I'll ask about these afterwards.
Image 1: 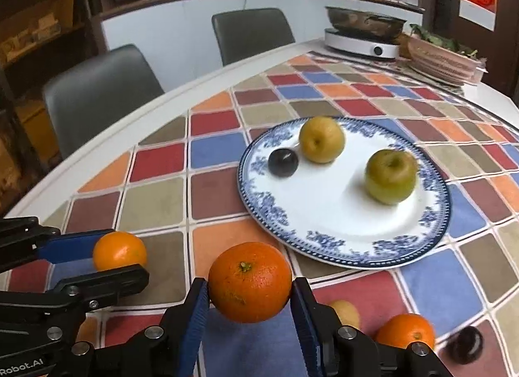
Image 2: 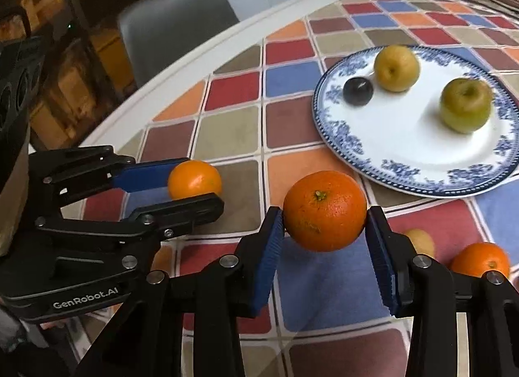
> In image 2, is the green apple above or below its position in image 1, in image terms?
above
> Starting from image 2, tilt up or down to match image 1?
up
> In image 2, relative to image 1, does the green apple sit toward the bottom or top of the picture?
top
